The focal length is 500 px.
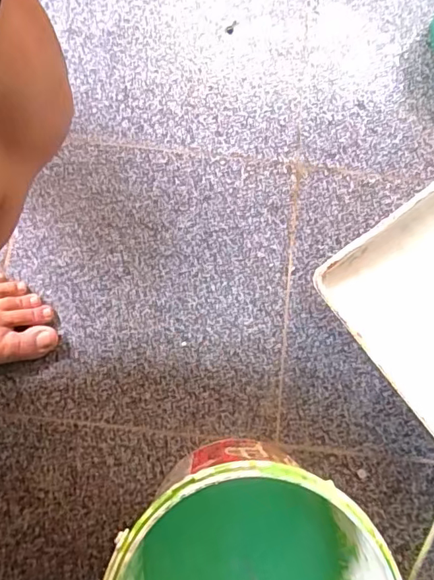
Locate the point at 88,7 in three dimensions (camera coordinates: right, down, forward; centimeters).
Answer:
(-16.2, -35.6, 60.1)

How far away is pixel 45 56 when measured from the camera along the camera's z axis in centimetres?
23.1

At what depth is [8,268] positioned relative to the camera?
1.782 ft

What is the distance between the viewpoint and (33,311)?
522mm

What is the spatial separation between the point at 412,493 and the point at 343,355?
14.5 cm

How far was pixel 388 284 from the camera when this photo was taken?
0.509 m

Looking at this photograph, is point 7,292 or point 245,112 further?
point 245,112

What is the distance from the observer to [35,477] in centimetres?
50.8

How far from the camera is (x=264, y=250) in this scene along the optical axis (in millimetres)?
550

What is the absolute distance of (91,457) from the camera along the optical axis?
512 mm

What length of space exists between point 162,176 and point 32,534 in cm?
38.0

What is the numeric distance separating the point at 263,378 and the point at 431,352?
6.57 inches

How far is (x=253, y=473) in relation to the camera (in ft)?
1.097

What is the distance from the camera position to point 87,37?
59.2 centimetres

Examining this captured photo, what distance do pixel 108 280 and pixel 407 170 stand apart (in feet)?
1.189

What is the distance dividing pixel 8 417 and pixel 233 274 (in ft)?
0.883

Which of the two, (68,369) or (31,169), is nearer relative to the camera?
(31,169)

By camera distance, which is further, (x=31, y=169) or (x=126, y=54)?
(x=126, y=54)

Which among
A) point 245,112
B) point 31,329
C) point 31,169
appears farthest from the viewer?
point 245,112

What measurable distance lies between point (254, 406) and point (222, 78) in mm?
379

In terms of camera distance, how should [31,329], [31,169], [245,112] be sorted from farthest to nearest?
[245,112] → [31,329] → [31,169]

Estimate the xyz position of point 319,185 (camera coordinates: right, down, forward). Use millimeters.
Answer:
(118, -122, 566)

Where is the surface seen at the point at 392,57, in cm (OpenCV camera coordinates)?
(21.6, -28.6, 59.1)
